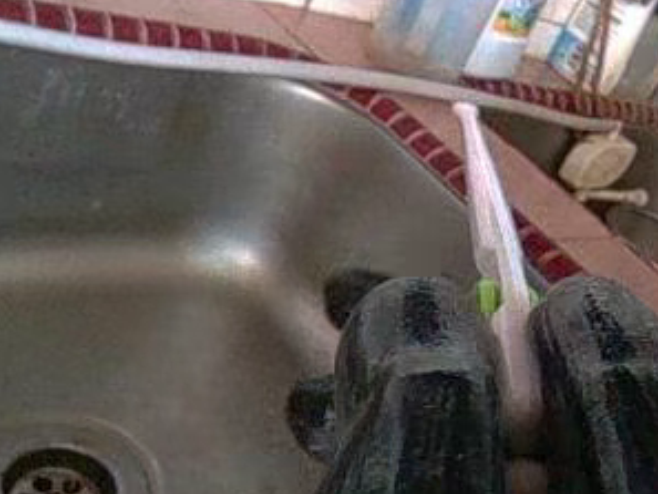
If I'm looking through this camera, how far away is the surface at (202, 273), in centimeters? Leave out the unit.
58.7

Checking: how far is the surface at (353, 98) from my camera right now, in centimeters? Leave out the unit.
55.7

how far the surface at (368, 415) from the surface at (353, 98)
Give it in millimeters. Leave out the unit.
491

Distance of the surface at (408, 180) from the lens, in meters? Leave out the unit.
0.531

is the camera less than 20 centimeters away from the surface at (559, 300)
Yes.

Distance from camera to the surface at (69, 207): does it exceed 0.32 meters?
Yes.

